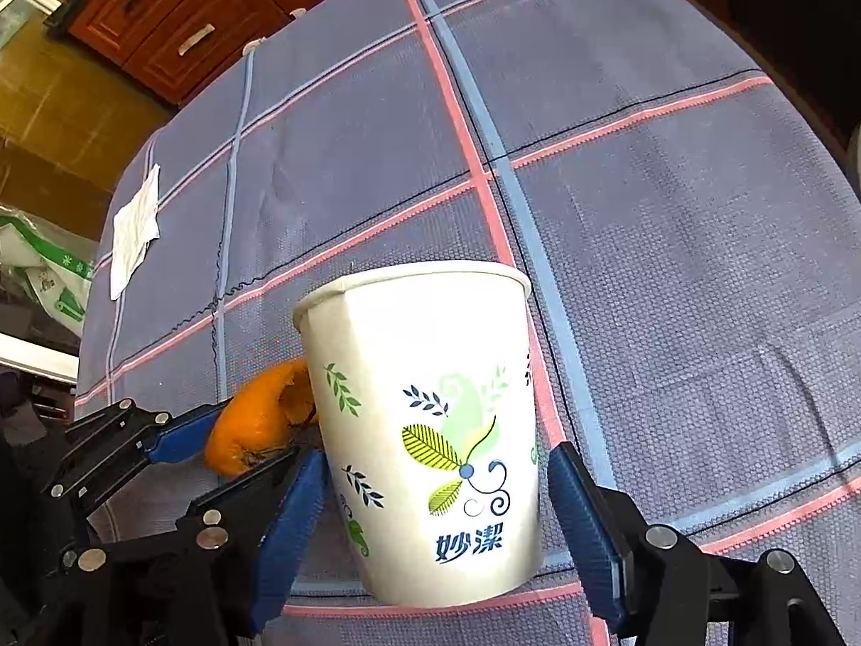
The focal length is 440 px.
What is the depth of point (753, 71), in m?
0.131
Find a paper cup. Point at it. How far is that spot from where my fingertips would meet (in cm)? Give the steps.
Where the fingertips would meet: at (441, 463), depth ≈ 12.9 cm
Paper cup: at (417, 354), depth ≈ 9.8 cm
Ahead = object depth - fingertip depth = 9.8 - 12.9 = -3.1 cm
Right of the fingertips ≈ -0.6 cm
Down from the fingertips ≈ -3.4 cm
Straight-line distance = sqrt(ahead^2 + right^2 + down^2) = sqrt((-3.1)^2 + (-0.6)^2 + (-3.4)^2) = 4.6 cm
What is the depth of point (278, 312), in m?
0.210
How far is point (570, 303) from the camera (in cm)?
14.8
